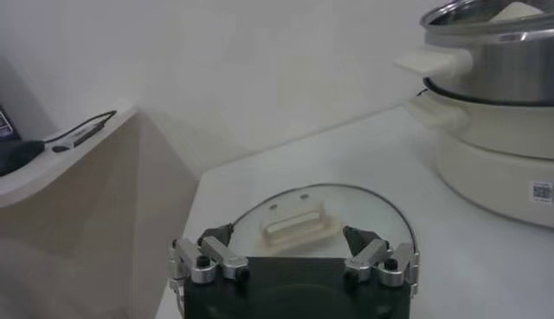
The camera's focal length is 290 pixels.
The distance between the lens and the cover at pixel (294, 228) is 367 millimeters.
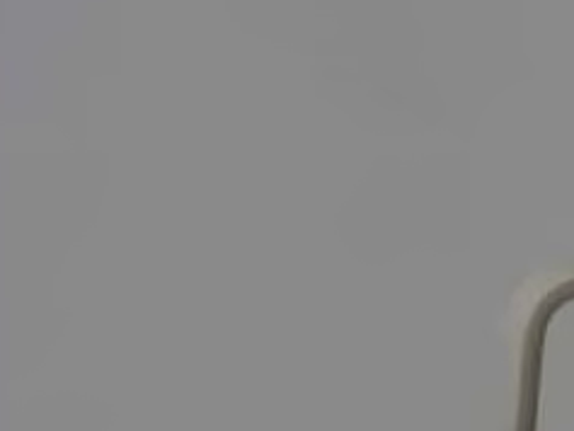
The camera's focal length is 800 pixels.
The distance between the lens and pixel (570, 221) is 471 millimeters.
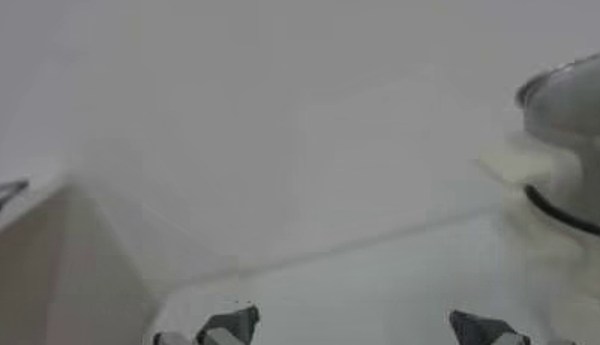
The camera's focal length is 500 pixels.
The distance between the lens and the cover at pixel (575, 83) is 384 millimeters.
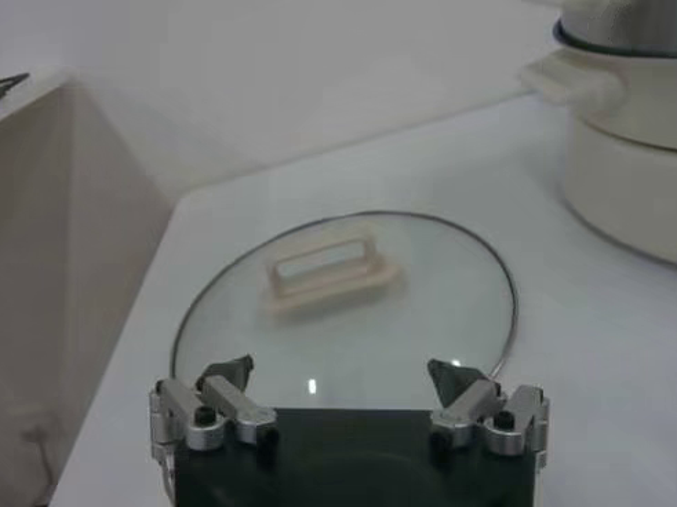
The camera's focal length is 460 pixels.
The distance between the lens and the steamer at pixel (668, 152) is 289 millimeters.
